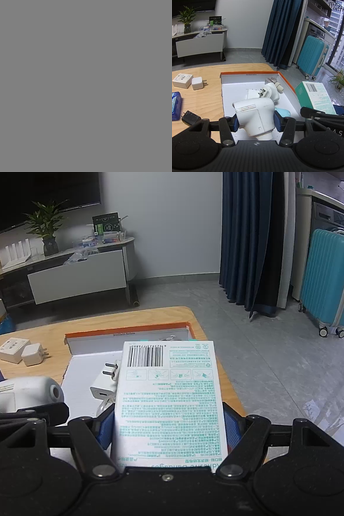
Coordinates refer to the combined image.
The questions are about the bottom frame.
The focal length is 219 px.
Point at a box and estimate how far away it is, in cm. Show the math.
Location: (169, 401)
Edges: (115, 402), (223, 406)
Size in the image = sqrt((223 - 115)^2 + (406 - 402)^2) = 108 px
Physical size: about 6.0 cm
Distance from the camera = focal length * physical size / size in the image = 219 * 6.0 / 108 = 12.2 cm
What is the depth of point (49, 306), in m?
1.499
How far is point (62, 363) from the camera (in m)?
0.372
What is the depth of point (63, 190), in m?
1.027
